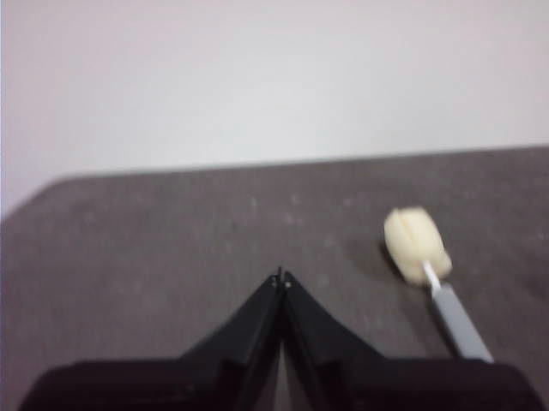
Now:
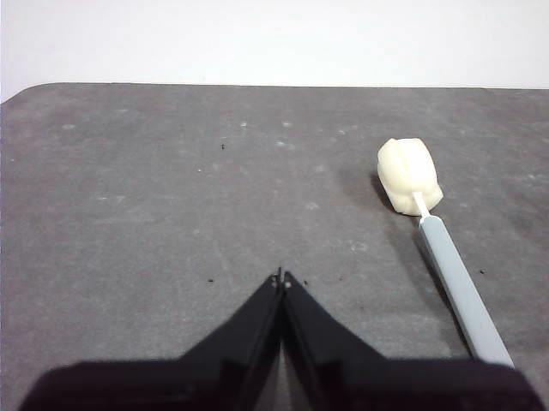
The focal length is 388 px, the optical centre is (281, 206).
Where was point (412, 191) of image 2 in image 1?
[419, 260]
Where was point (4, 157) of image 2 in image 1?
[28, 252]
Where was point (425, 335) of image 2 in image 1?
out of view
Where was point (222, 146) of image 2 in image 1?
[234, 226]
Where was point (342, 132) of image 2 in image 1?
[349, 204]
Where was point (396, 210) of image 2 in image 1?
[407, 280]
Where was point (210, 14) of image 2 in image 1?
[218, 105]
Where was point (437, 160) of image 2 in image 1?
[443, 226]
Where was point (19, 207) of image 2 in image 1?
[41, 301]
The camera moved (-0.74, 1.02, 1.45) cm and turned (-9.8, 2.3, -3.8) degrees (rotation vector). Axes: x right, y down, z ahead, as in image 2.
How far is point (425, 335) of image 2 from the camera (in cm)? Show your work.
Same point in image 1: out of view, so can't triangulate
Depth by eye: about 26.1 cm
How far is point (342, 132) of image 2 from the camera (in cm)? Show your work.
Same point in image 1: (349, 204)
Lens distortion: small
With the camera's turn undone = (349, 204) rotated by (9.8, -2.3, 3.8) degrees = (336, 141)
Disparity in y = 141 - 132 = 9 px, too small to triangulate
Depth by eye: about 56.5 cm
